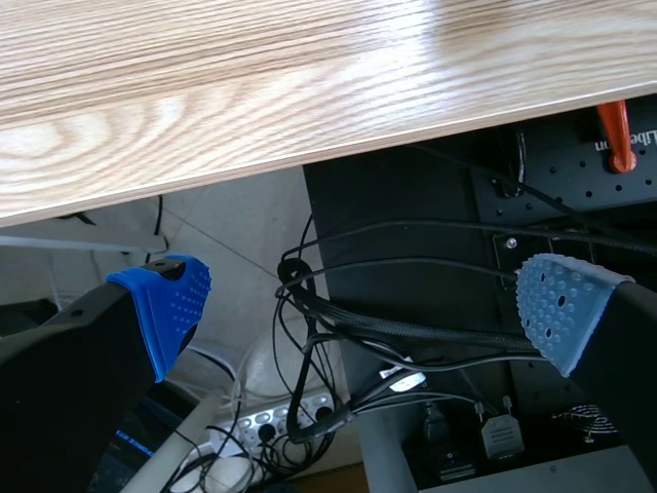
What distance is there between the surface at <314, 37> and the surface at <354, 46>? [cm] Answer: 1.7 cm
How distant is the surface at <315, 272> from the surface at <145, 402>? [cm] Answer: 57.3 cm
How far away from the viewer does the surface at <290, 281> sit? [cm] Answer: 42.5 cm
